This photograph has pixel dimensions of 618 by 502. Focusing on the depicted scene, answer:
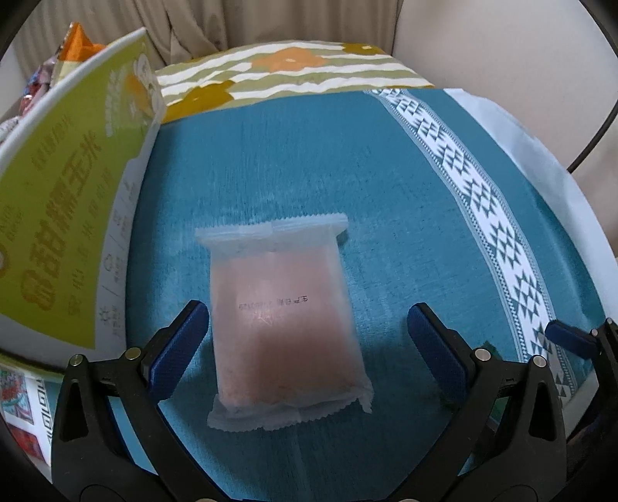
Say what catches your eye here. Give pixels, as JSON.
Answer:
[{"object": "green box", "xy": [66, 216]}, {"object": "pale packet", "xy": [286, 321]}]

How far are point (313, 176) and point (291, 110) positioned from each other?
11.4 centimetres

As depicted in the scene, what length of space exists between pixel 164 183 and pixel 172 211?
1.50 inches

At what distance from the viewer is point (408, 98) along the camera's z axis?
263mm

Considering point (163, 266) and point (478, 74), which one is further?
point (478, 74)

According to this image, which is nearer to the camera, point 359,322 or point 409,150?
point 359,322

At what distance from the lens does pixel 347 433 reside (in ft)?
0.33

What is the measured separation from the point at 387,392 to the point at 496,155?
11.11 inches

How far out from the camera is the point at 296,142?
0.705ft

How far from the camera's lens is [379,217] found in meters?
0.17

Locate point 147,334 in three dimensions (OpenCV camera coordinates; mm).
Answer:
(-106, 63, 120)

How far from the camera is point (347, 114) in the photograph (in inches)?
9.48

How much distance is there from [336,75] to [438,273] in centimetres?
76.7

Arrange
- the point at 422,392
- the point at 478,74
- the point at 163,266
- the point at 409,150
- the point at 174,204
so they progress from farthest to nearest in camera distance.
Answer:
the point at 478,74, the point at 409,150, the point at 174,204, the point at 163,266, the point at 422,392

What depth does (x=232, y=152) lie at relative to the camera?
0.692 ft

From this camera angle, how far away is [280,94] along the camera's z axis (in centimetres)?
60.4

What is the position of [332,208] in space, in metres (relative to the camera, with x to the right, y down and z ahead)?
(0.017, -0.023, 0.176)

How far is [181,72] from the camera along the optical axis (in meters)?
0.74
